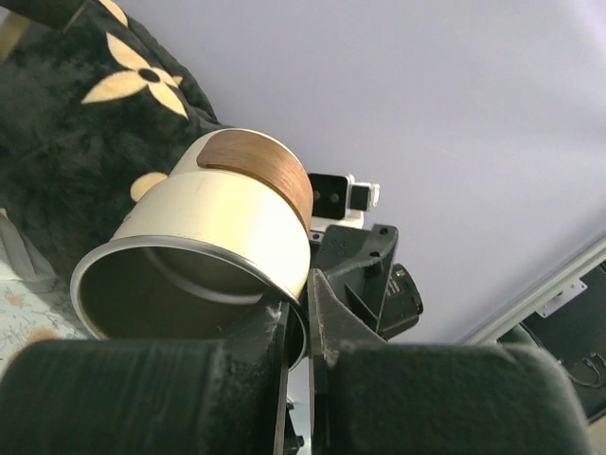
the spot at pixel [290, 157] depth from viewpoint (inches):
6
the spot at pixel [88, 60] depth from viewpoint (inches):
19
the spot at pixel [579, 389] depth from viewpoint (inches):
30
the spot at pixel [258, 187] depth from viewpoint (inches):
5
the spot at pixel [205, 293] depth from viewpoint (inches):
7
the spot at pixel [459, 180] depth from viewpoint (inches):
28
